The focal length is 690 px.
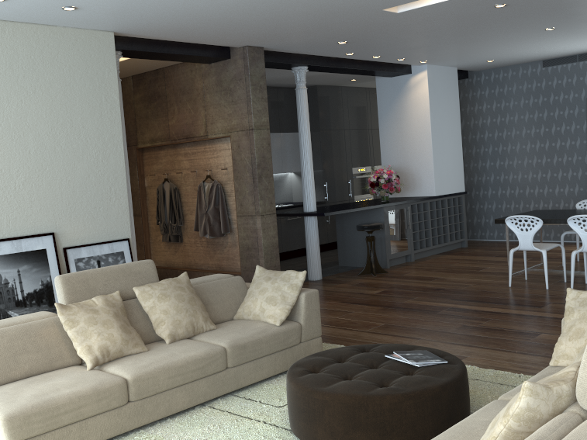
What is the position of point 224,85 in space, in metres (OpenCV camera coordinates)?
(-0.83, -1.61, 8.21)

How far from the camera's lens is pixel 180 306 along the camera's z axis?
4942 millimetres

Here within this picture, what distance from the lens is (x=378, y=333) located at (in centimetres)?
628

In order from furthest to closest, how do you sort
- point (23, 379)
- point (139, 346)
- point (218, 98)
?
point (218, 98) > point (139, 346) > point (23, 379)

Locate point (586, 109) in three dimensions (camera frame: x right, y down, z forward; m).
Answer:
(4.60, -1.73, 10.88)

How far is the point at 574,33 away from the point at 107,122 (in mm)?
6095

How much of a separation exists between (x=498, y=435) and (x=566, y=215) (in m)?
6.55

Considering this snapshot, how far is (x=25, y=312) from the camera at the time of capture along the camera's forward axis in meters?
5.81

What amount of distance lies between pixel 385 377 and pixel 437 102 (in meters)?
7.82

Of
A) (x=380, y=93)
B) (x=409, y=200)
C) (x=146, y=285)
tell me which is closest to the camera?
(x=146, y=285)

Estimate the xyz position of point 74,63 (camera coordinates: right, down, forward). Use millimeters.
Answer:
(-2030, -1448, 6273)

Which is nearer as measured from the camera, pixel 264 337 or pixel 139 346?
pixel 139 346

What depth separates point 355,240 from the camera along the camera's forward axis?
1032 centimetres

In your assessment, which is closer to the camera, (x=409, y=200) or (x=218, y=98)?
(x=218, y=98)

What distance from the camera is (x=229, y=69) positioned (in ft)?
26.6

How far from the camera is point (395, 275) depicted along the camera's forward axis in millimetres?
9362

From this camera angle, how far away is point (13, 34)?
5849 mm

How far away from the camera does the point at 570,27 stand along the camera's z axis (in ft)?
27.6

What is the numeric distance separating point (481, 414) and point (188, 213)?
21.1ft

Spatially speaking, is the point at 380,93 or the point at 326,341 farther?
the point at 380,93

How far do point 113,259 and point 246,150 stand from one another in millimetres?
2269

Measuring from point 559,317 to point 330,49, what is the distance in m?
4.23

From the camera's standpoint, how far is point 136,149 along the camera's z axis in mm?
9591
